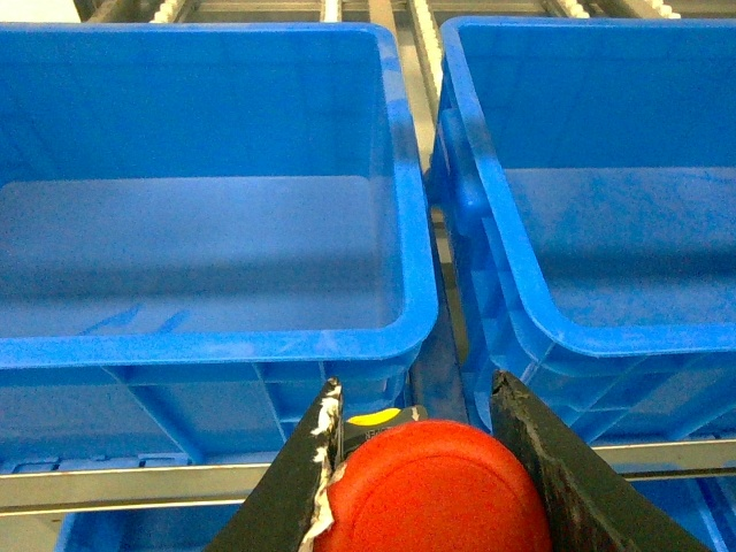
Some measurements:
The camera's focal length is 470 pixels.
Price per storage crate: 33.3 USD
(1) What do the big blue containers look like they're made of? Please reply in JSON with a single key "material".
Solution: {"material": "plastic"}
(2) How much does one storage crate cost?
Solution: One storage crate costs 33.3 USD.
(3) Can you tell me whether the point at x=411, y=257 or the spot at pixel x=431, y=489 is closer to the camera? Reply in plain English.
Solution: Looks like the spot at pixel x=431, y=489.
(4) the depth at the point at x=47, y=191? Reply in plain English.
Solution: It's about 48.2 cm away.
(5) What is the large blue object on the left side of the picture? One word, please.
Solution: Bin
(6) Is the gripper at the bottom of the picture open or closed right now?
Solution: Partly open, around something round
(7) Let me check the distance from the point at x=47, y=191 to the spot at pixel x=431, y=489. Reply in plain English.
Solution: That's roughly 55.9 cm.
